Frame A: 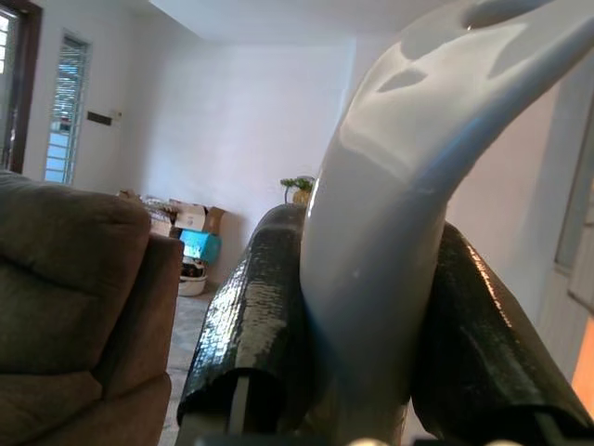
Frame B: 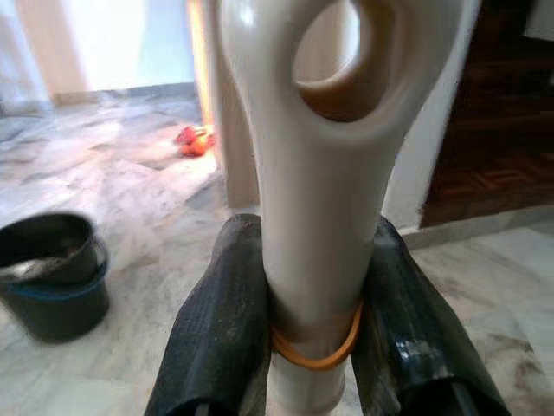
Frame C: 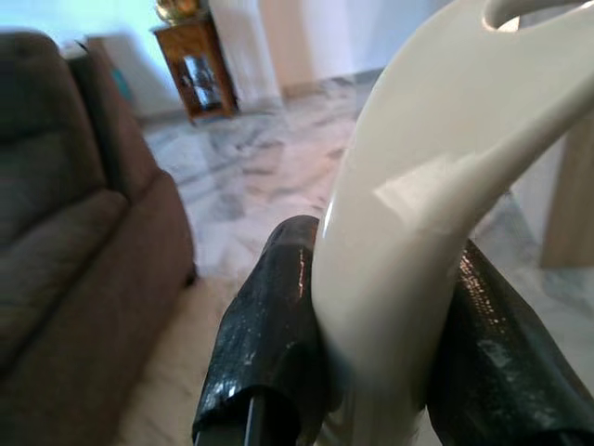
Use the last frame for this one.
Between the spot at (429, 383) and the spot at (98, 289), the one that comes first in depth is the spot at (429, 383).
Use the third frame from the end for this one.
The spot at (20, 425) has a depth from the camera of 75.5 cm.
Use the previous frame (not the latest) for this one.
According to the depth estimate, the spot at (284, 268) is 6.1 cm from the camera.
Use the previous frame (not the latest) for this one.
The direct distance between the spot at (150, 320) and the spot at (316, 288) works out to 108.2 cm.
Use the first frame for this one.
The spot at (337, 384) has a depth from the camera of 6.3 cm.
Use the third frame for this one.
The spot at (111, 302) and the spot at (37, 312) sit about 15.2 cm from each other.
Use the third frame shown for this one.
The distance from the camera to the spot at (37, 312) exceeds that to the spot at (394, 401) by 77.5 cm.
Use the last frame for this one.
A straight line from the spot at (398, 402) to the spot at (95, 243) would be 98.3 cm long.
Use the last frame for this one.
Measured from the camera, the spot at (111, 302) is 93.0 cm away.
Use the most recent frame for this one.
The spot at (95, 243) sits 90.7 cm from the camera.
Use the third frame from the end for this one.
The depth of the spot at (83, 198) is 90.9 cm.
